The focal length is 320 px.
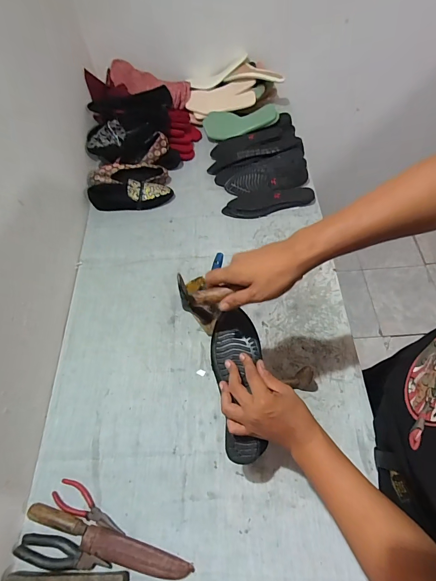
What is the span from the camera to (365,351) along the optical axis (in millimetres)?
1504

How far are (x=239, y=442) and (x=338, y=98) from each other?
1.53 m

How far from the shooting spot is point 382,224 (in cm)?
37.7

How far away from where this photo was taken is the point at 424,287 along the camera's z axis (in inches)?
65.54

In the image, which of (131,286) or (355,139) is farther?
(355,139)

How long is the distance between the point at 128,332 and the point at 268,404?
0.45 m

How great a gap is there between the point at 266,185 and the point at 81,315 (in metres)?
0.65

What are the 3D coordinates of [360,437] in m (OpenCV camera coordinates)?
(0.284, 0.294, 0.589)

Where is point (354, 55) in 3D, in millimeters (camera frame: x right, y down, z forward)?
(537, -908, 1299)

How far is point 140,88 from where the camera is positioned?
3.833 feet

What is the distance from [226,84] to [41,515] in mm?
1338

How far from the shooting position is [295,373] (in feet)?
2.21

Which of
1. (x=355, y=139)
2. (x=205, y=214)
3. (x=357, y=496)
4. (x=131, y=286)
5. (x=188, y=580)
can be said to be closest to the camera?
(x=357, y=496)

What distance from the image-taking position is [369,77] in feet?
4.60

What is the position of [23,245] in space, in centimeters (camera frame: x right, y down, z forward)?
(-42.3, -9.3, 72.7)

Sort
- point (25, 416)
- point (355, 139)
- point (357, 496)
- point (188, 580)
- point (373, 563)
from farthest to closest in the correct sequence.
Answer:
point (355, 139) > point (25, 416) > point (188, 580) > point (357, 496) > point (373, 563)

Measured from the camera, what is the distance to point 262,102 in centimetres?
116.9

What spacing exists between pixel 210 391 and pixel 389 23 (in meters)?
1.44

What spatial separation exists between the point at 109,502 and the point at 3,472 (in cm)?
19.5

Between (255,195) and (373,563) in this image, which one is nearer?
(373,563)

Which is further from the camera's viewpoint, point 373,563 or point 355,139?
point 355,139

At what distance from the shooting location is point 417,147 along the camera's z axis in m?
1.62

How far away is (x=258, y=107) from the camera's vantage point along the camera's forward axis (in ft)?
3.80
